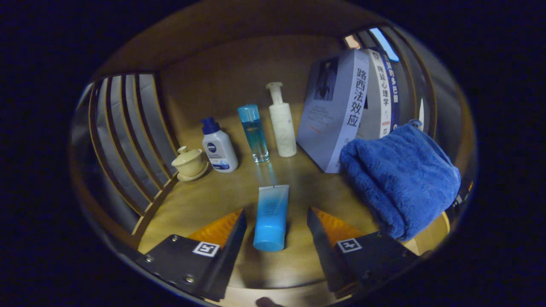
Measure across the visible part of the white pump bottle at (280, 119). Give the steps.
True span ≈ 4.3 cm
Opposite edges: (271, 121), (292, 117)
Span in the image = √((292 − 271)² + (121 − 117)²) = 21 px
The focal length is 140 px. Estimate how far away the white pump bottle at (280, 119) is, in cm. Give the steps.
Depth = focal length × true span ÷ span in the image = 140 × 4.3 ÷ 21 = 28.7 cm
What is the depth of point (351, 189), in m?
0.181
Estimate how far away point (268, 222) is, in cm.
12.5
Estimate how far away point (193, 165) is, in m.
0.264
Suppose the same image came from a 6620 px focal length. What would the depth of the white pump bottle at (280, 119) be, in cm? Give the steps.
Depth = focal length × true span ÷ span in the image = 6620 × 4.3 ÷ 21 = 1355.5 cm
